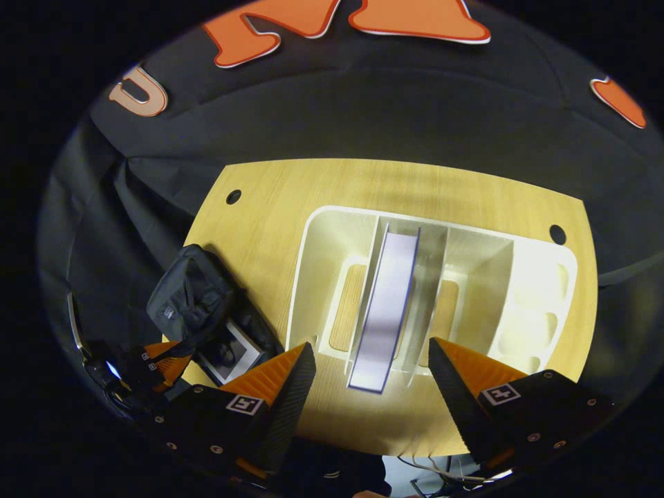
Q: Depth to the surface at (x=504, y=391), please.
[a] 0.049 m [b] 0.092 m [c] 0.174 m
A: a
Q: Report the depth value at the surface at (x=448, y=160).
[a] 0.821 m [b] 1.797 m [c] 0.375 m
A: c
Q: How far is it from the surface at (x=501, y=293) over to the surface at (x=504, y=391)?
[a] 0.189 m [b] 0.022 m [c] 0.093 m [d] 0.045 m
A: a
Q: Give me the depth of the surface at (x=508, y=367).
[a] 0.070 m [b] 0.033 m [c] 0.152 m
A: a
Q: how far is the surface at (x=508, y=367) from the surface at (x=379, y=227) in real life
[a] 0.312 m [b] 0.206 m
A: b
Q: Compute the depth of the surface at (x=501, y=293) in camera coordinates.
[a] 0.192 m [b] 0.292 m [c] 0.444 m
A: a
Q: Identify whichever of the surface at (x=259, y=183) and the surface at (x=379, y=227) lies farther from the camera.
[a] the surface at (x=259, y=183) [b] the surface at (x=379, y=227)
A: a
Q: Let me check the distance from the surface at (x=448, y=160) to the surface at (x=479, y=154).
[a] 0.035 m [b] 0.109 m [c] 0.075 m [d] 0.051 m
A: c
